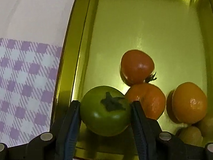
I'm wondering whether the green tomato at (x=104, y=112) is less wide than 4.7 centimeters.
Yes

